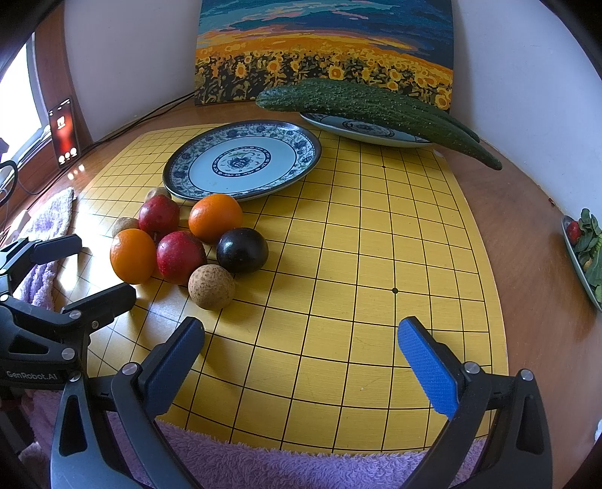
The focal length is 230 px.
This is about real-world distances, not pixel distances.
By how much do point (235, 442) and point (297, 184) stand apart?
0.602 ft

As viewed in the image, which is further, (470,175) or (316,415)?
(470,175)

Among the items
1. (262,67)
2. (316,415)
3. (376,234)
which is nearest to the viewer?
(316,415)

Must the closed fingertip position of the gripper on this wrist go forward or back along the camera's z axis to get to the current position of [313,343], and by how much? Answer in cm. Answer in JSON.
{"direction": "back", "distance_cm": 1.9}

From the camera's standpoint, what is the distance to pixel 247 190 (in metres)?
0.174

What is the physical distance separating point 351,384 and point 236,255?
0.285ft

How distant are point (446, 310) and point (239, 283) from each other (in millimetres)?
127

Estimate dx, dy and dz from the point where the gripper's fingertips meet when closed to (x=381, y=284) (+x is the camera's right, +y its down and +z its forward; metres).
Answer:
(0.046, -0.018, 0.002)

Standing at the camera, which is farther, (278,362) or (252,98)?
(252,98)

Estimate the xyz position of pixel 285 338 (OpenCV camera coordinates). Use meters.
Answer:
(-0.008, 0.043, 0.112)

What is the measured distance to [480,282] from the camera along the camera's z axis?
130 mm

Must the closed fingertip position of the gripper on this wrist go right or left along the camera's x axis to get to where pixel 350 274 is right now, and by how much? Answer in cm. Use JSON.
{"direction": "right", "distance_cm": 2.8}

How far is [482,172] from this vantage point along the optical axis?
23.2 centimetres

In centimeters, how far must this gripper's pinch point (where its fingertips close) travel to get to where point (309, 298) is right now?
1.2

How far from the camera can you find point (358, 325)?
0.380ft

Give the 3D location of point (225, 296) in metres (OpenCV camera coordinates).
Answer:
(-0.038, 0.022, 0.110)

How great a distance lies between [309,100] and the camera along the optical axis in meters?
0.209

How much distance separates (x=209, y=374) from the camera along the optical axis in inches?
3.87

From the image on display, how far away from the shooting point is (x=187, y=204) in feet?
0.565

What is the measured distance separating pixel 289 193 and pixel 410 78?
0.346 metres

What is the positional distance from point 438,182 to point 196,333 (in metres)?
0.241

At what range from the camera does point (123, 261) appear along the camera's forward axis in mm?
108

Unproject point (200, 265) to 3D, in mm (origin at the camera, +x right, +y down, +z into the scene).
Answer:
(-55, 7, 119)

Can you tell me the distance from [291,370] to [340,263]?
69mm

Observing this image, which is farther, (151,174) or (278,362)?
(151,174)

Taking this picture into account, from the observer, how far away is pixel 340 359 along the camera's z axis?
0.105 metres

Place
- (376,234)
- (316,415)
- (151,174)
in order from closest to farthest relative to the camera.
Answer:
(316,415), (376,234), (151,174)
